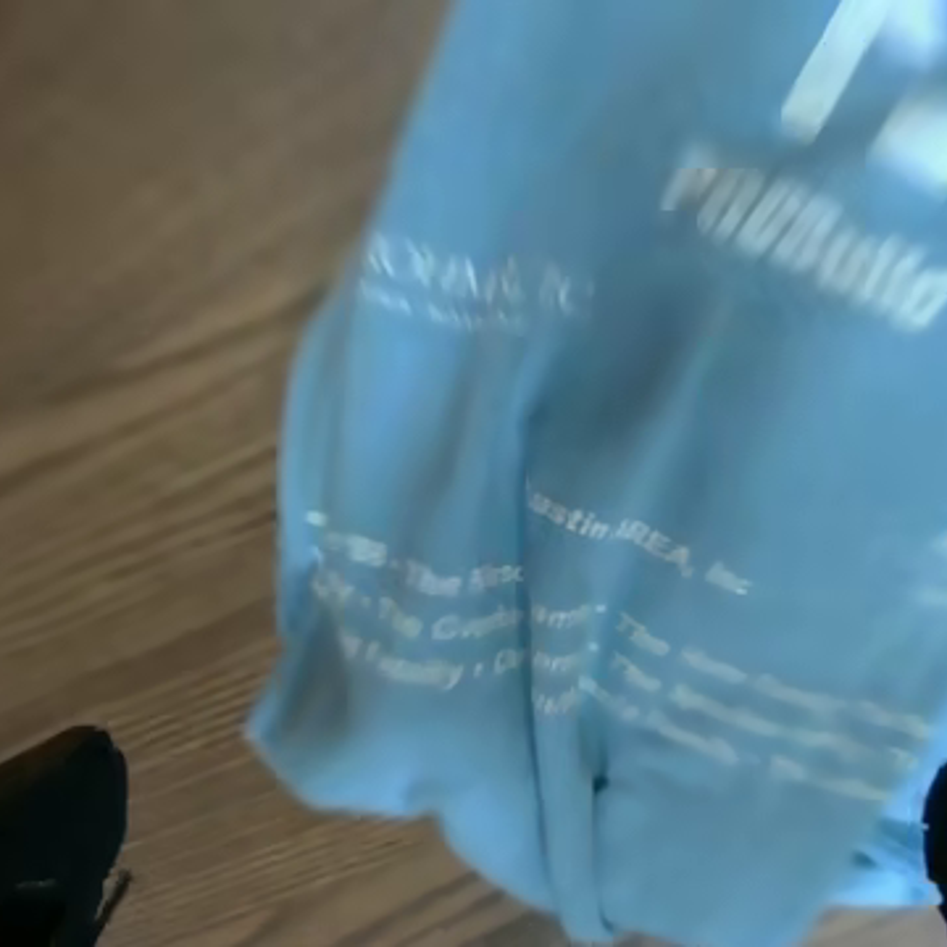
**Question:** What is the remaining forward travel for the fingers to reach the T-shirt at (793, 501)?
(A) 0.071 m
(B) 0.138 m
**Answer:** A

**Question:** Gripper needs to go left or right to reach the T-shirt at (793, 501)?
(A) right
(B) left
**Answer:** A

